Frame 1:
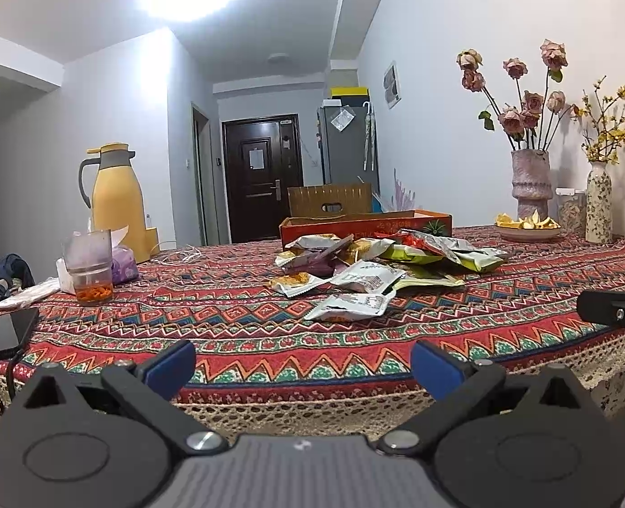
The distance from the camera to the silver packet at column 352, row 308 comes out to 32.1cm.
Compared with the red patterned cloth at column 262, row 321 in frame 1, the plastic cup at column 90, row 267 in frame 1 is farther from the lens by 7.4cm.
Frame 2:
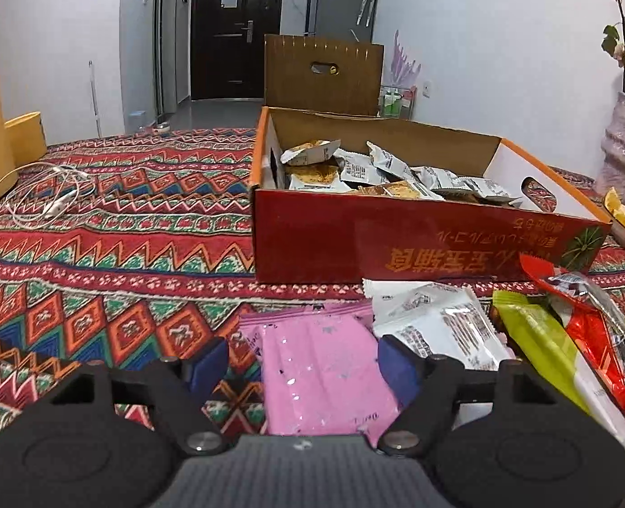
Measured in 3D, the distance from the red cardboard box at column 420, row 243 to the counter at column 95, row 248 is 25.1cm.
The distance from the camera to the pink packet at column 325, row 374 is 14.5cm.
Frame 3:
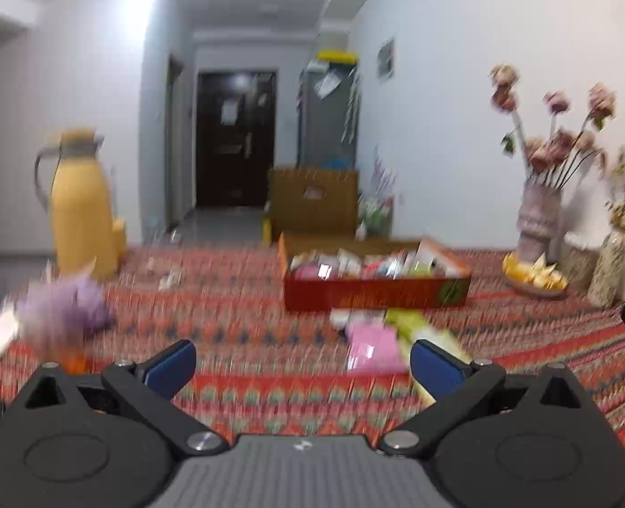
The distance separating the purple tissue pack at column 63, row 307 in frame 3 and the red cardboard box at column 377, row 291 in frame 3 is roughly 44.7cm.
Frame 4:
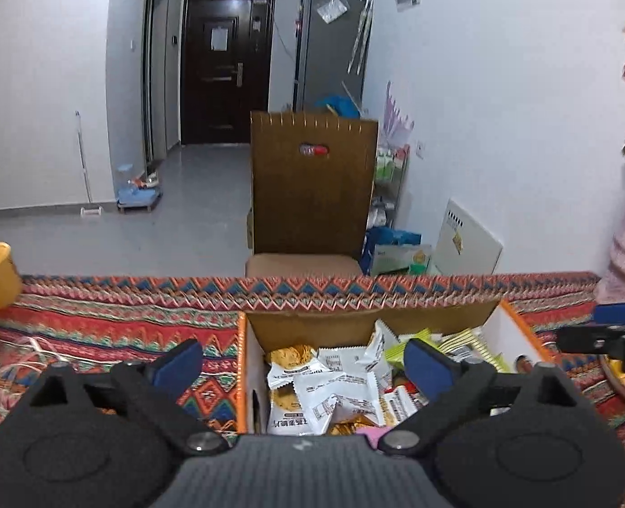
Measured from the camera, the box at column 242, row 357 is 27.9cm away.
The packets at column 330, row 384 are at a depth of 28.9cm.
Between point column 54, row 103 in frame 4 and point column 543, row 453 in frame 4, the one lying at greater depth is point column 54, row 103 in frame 4.
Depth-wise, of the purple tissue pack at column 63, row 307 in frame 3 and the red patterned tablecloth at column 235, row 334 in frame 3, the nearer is the purple tissue pack.
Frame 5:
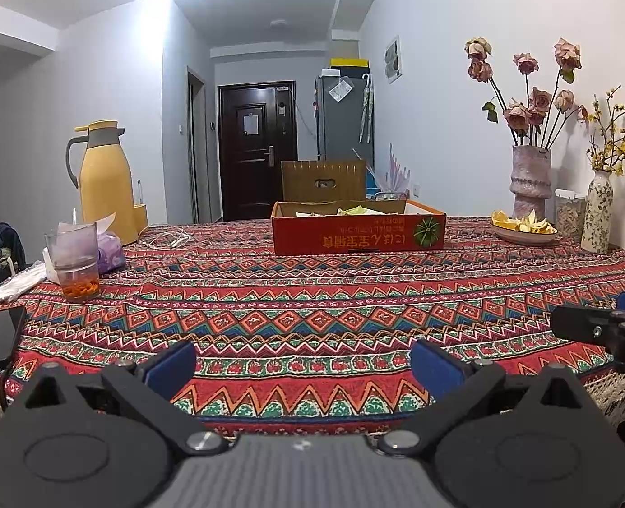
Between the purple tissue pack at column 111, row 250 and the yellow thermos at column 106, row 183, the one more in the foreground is the purple tissue pack.
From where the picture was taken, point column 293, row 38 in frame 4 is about 370.8cm away.
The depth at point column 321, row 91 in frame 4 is 257.5cm.
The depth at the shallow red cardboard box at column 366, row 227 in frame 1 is 60.9cm.
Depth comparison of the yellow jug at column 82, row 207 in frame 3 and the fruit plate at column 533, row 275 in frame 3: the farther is the fruit plate.
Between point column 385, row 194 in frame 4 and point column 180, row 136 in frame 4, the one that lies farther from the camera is point column 180, row 136 in frame 4.
